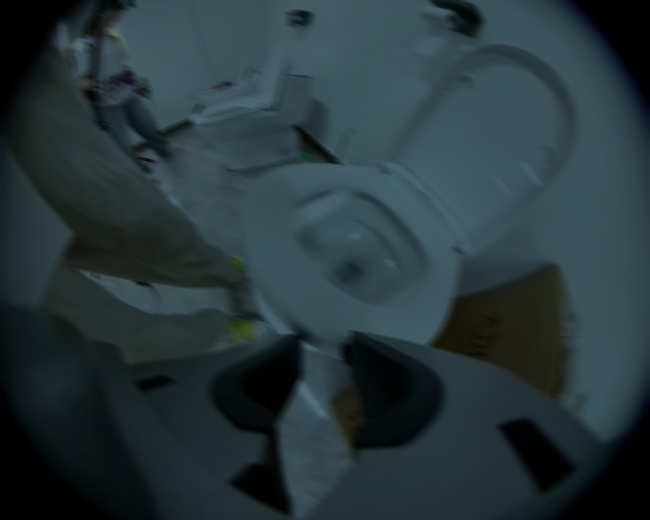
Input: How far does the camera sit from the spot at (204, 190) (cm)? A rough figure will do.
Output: 83 centimeters.
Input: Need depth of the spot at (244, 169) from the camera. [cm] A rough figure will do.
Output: 94 centimeters.
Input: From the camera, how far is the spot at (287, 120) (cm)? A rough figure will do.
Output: 74 centimeters.
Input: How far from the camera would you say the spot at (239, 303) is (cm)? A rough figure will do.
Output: 63 centimeters.
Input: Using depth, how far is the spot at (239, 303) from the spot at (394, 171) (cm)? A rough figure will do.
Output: 78 centimeters.
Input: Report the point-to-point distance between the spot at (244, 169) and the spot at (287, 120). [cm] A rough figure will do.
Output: 46 centimeters.
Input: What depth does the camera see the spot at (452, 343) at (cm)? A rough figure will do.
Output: 39 centimeters.
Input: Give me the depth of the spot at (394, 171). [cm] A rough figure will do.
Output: 40 centimeters.
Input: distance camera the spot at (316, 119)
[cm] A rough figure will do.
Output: 93 centimeters.
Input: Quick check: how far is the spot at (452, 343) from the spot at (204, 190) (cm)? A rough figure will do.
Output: 151 centimeters.
